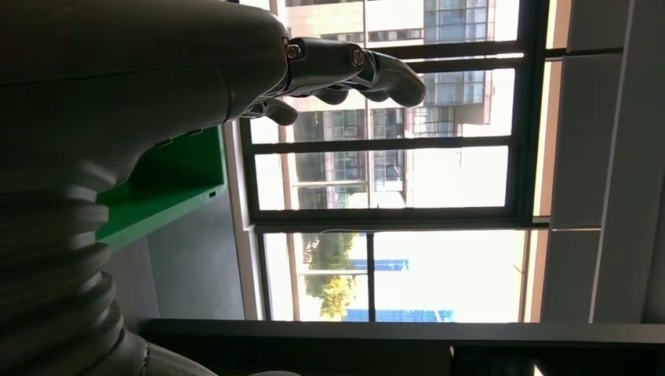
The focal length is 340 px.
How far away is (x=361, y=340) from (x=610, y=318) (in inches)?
111.76

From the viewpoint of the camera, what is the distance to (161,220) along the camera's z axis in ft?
1.215

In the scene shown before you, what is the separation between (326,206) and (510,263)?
1.631 m

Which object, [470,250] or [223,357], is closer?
[223,357]

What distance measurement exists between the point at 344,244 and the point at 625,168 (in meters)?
2.097

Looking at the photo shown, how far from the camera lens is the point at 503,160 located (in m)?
2.634

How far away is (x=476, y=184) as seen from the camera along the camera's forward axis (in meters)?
2.698

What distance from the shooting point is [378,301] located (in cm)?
307.2

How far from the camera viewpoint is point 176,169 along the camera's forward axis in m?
0.525

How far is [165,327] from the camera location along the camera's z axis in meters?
0.469

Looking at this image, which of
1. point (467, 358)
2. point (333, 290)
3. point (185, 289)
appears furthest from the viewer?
point (333, 290)

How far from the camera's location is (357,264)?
3041 mm

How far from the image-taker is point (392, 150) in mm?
2744

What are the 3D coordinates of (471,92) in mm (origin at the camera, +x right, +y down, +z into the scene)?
(1055, -741, 2567)

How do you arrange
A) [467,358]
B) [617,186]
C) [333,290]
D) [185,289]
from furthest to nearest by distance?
[333,290], [617,186], [185,289], [467,358]

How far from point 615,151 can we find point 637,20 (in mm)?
819

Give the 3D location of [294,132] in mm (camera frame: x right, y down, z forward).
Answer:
(-320, -474, 2805)

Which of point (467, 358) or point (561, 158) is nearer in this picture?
point (467, 358)

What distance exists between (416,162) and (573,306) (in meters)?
1.651

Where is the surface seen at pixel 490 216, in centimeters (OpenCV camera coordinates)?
(126.3, 21.4, 270.8)

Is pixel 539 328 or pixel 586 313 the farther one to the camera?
pixel 586 313

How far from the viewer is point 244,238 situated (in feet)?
9.382

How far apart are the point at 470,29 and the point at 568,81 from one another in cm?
78.1
